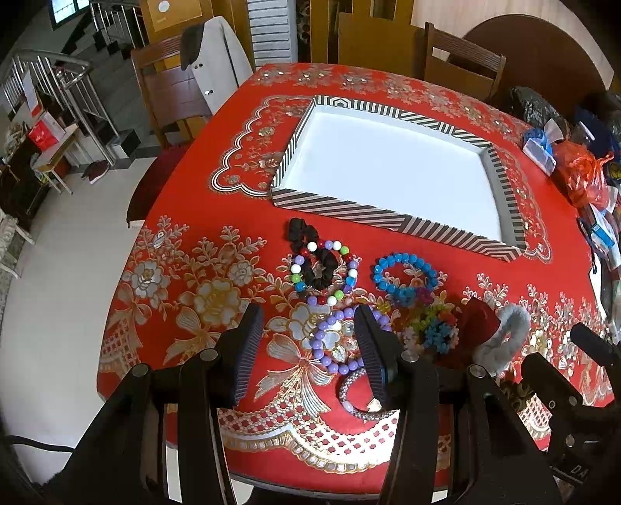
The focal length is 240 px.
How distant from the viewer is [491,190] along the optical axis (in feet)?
0.969

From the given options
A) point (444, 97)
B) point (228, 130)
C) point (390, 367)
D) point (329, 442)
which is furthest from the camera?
point (444, 97)

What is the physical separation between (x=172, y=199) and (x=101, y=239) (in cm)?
147.6

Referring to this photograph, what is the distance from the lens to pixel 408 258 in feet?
0.789

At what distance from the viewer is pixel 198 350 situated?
0.680 feet

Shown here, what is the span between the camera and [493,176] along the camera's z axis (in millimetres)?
294

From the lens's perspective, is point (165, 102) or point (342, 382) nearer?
point (342, 382)

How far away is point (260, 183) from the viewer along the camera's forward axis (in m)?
0.298

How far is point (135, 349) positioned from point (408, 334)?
0.953 feet

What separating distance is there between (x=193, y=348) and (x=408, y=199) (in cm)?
30.2

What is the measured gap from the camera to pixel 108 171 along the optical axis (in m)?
1.478

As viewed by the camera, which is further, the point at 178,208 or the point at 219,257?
the point at 178,208

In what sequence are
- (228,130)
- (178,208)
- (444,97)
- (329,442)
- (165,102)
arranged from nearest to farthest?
1. (329,442)
2. (178,208)
3. (228,130)
4. (444,97)
5. (165,102)

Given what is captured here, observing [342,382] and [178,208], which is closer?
[342,382]

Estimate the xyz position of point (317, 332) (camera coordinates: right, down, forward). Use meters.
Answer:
(0.009, 0.071, 0.210)

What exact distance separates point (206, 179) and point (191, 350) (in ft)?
0.743

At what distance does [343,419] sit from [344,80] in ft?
2.032

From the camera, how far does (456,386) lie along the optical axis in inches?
2.43

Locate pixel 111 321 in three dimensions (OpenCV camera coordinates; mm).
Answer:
(-244, 84, 215)

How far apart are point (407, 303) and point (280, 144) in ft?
0.921

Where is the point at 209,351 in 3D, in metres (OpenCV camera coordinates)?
(-0.036, 0.035, 0.077)

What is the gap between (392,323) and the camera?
21.6cm

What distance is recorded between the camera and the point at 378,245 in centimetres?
25.5
